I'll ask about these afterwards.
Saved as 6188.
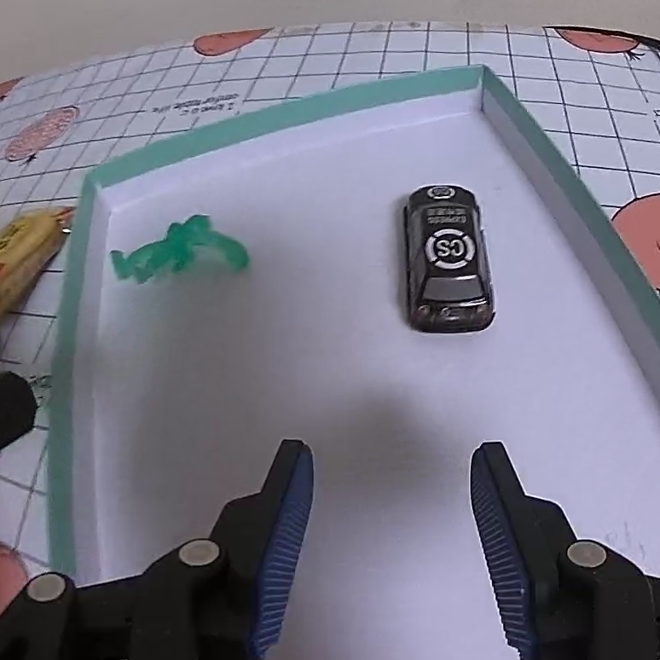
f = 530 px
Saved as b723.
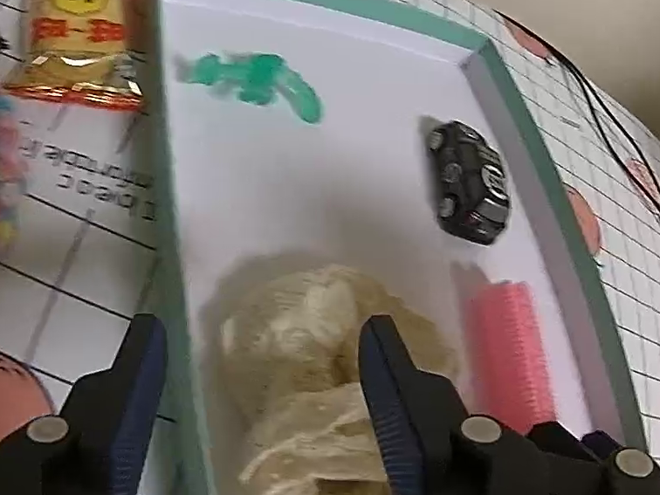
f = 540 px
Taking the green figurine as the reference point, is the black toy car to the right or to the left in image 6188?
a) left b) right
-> b
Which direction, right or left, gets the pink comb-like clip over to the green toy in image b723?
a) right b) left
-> b
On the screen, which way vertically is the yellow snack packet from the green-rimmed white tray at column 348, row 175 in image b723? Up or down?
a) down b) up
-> b
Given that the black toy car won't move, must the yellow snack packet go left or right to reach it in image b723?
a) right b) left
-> a
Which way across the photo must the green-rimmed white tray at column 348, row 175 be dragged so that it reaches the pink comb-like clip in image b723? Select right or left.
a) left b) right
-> b
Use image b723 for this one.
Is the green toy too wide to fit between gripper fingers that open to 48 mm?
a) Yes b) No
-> b
